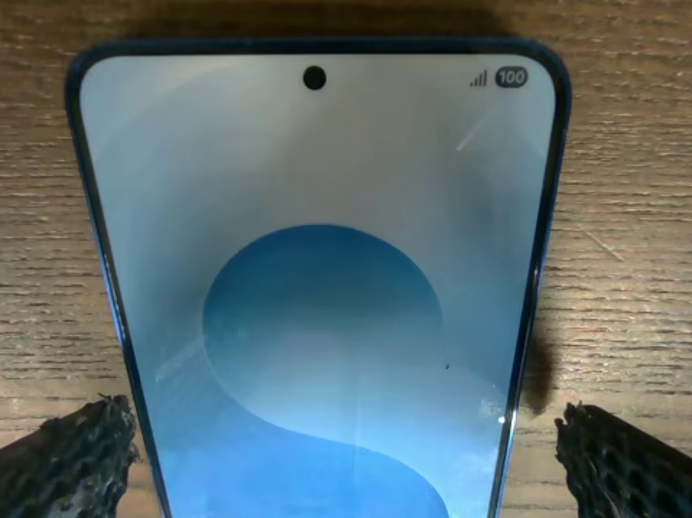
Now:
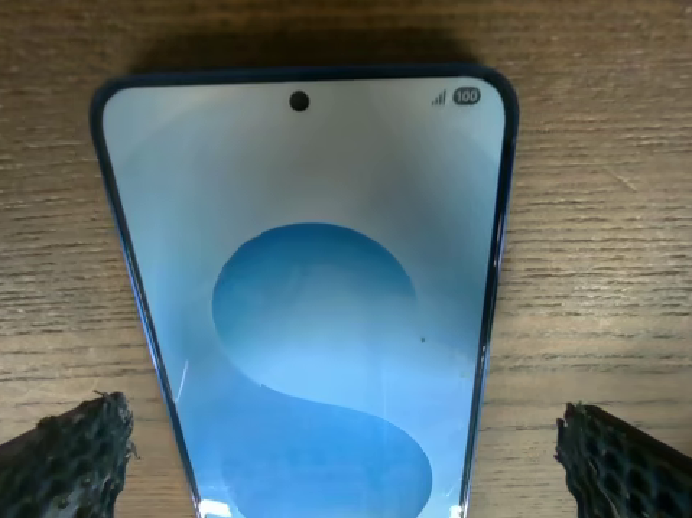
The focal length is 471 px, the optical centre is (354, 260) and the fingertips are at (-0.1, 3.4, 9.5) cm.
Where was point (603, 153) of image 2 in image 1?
[586, 218]
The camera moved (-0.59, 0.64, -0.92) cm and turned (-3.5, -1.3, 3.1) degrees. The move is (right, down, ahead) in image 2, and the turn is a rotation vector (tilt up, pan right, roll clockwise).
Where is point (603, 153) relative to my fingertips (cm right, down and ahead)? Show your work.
Same point in image 1: (586, 218)
Lens distortion: small
Without the rotation = (586, 218) rotated by (3.5, 1.3, -3.1) degrees = (598, 175)
Disparity in y = 175 - 153 = 22 px
Pixels from centre = 175 - 260 = -85 px
Depth = (focal length × move down - pixels from centre × move ahead) / disparity = (471 × 0.64 - (-85) × (-0.92)) / 22 = (301.44 - 78.2) / 22 = 223.24 / 22 = 10.1 cm
Right of the camera = (x - centre x) × depth / focal length = (603 - 354) × 10.1 / 471 = 5.3 cm
Down from the camera = (y - centre y) × depth / focal length = (153 - 260) × 10.1 / 471 = -2.3 cm
Offset = (right, down, depth) - fingertips = (5.3, -2.3, 10.1) - (-0.1, 3.4, 9.5) = (5.4, -5.7, 0.6) cm
Would closing now pinch that exact spot? no
